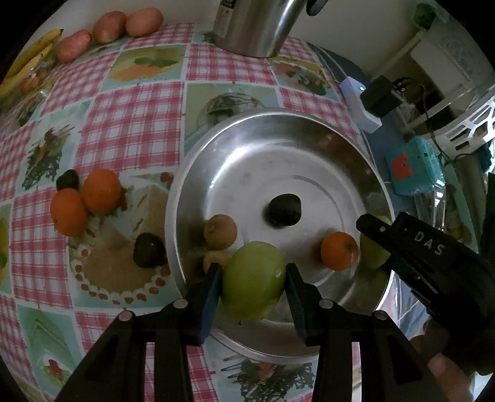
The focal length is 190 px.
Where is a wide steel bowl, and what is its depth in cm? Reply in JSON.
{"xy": [309, 148], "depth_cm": 19.4}
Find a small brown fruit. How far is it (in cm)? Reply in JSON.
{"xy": [220, 232], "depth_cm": 13.5}
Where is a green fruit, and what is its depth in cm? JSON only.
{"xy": [254, 280], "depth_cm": 9.9}
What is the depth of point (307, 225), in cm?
18.1
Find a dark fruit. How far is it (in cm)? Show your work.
Location: (284, 209)
Endpoints: (279, 194), (285, 226)
Size in pixels = √((285 - 279)² + (226 - 194)²) = 33 px
Physical size ≈ 2.8 cm
Depth = focal length · physical size / size in pixels = 190 · 2.8 / 33 = 16.1 cm
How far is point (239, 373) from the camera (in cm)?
12.7
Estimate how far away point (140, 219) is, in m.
0.140
